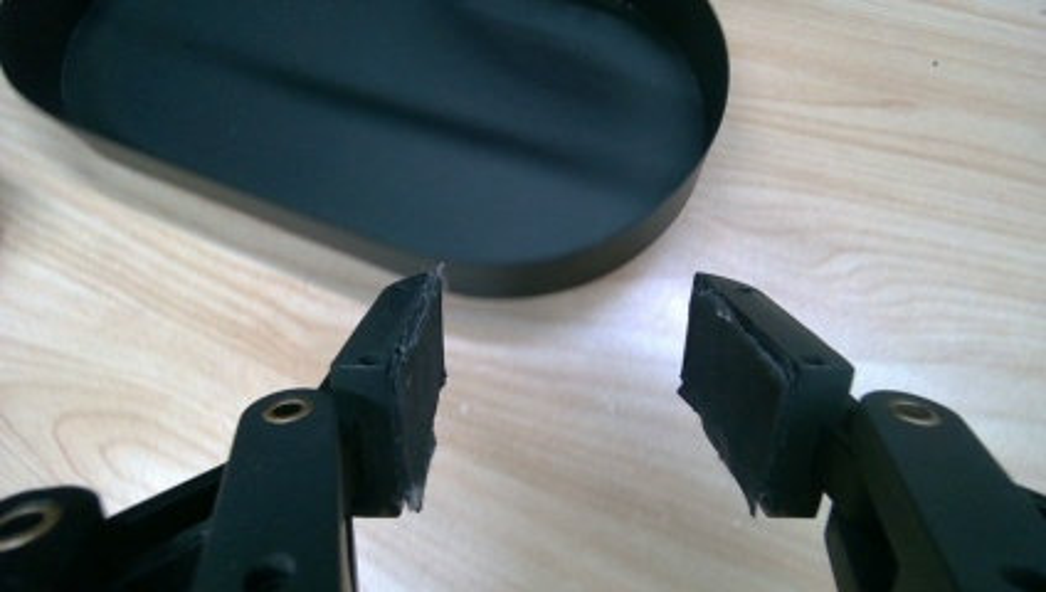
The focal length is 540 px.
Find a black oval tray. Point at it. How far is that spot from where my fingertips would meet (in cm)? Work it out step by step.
Where the fingertips would meet: at (564, 327), depth ≈ 11.2 cm
Black oval tray: at (474, 134), depth ≈ 21.0 cm
Forward = object depth - fingertip depth = 21.0 - 11.2 = 9.8 cm
Right of the fingertips ≈ -2.7 cm
Down from the fingertips ≈ -7.0 cm
Straight-line distance = sqrt(forward^2 + right^2 + down^2) = sqrt(9.8^2 + (-2.7)^2 + (-7.0)^2) = 12.3 cm
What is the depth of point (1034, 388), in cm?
16.0
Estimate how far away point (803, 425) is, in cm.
7.4
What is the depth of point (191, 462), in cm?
17.3
